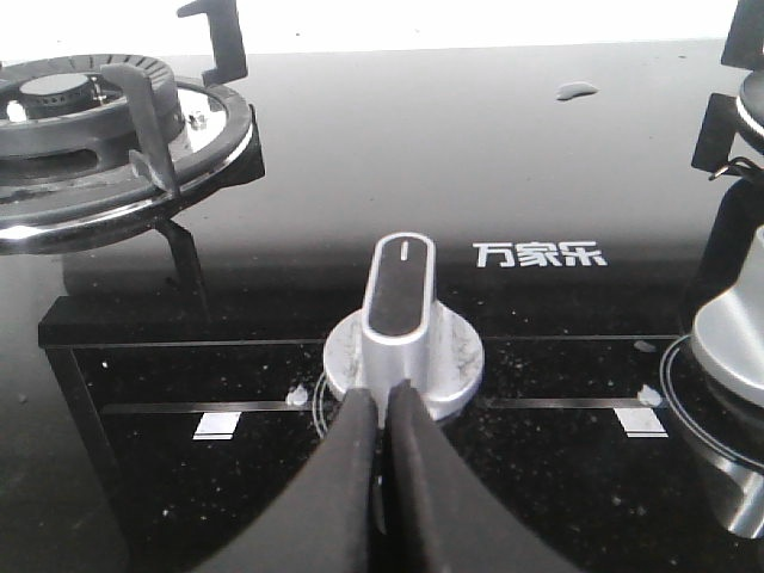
### In the wrist-mounted camera's picture, how far above or below the tool's aim does the silver stove knob near (405, 320) appear? (Unit: inches)
0.5 inches up

### How far to the side of the end effector does the silver stove knob near (405, 320) lie? (Unit: inches)
0.2 inches to the right

### How far must I push the gripper forward so the fingertips line up with the silver stove knob near (405, 320)? (Unit: inches)
0.8 inches

